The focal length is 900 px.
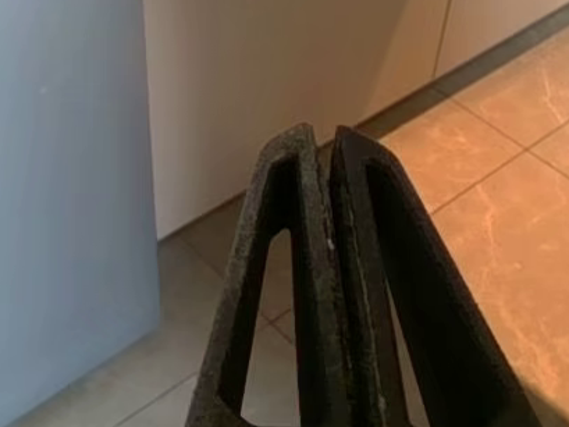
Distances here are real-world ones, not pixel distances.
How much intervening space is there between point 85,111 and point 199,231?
482 millimetres

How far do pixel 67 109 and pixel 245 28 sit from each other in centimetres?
30.8

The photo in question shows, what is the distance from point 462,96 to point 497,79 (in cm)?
8.4

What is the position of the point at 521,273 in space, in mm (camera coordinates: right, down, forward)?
(347, 86, 1343)

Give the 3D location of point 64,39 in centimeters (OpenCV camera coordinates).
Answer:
(-20.5, -16.2, 81.5)

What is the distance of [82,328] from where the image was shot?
1.095m

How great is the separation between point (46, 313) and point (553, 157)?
2.918 feet

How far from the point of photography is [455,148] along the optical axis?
1509 millimetres

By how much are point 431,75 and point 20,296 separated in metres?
0.795

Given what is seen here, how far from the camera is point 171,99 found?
108.2 cm

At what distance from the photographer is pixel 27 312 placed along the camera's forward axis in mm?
1005

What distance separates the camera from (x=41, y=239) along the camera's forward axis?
37.40 inches

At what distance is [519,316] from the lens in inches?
50.94

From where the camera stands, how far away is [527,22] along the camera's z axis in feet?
5.211

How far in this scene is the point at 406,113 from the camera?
5.103ft

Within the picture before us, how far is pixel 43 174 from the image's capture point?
2.935 feet

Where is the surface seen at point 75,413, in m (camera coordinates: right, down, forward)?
(-0.271, 0.257, 1.152)
